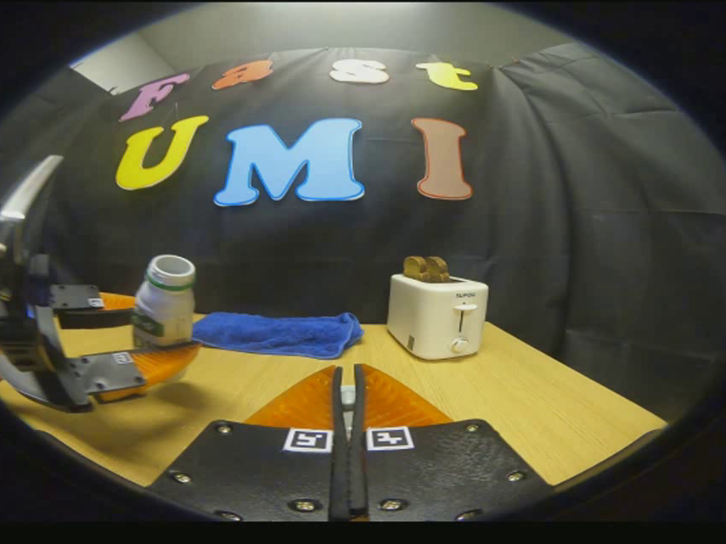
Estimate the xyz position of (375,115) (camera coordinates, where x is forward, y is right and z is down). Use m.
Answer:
(0.580, 0.054, -0.493)

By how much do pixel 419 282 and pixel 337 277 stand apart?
0.213 m

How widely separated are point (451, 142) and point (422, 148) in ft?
0.350

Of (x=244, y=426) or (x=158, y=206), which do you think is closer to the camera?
(x=244, y=426)

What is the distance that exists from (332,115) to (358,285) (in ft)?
1.736

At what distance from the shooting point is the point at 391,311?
0.602 metres

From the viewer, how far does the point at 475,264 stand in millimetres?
662

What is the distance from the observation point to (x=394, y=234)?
62.4 centimetres

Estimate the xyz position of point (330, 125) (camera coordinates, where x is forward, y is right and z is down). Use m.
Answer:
(0.566, -0.069, -0.443)

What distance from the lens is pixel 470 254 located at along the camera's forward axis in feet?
2.155

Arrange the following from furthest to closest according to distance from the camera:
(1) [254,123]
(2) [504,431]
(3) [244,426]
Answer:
(1) [254,123] > (2) [504,431] > (3) [244,426]

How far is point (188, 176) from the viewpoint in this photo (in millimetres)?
527

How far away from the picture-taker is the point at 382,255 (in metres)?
0.627

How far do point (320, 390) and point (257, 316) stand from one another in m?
0.498

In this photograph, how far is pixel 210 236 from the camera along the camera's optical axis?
0.561m

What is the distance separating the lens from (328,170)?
1.898ft

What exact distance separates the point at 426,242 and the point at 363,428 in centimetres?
60.4

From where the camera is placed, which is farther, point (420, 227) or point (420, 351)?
point (420, 227)

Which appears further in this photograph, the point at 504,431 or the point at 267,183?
the point at 267,183

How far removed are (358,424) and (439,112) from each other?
33.46 inches

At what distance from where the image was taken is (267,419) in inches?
3.00

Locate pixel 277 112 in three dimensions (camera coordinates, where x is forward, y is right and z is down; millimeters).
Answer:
(544, -216, -513)

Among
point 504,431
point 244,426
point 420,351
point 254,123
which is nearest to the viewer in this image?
point 244,426
